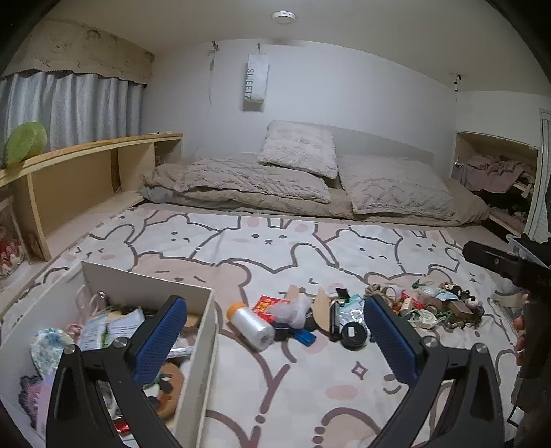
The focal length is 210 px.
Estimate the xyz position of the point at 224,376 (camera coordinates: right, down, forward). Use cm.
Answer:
(-7.0, 20.1, 24.9)

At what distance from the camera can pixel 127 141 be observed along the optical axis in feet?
2.088

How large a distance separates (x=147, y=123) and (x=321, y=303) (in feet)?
4.762

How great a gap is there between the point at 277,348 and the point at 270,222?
49.1 centimetres

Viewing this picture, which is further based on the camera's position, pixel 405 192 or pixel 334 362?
pixel 405 192

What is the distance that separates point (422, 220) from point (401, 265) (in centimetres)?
47.3

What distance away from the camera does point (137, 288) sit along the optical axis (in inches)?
10.52

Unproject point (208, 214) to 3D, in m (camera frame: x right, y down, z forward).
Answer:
(-0.238, -0.079, 0.761)

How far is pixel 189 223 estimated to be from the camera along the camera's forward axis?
0.694 metres

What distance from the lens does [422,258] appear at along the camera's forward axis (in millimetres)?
578

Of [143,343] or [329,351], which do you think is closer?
[143,343]

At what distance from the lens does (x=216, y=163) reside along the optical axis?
85.3 cm

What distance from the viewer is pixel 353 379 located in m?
0.246

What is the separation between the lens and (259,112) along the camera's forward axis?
107.4cm

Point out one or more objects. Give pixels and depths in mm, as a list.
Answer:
- half-filled container (144,280): 262 mm

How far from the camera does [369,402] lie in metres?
0.204

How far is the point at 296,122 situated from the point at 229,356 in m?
1.187

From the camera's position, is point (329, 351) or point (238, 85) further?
point (238, 85)
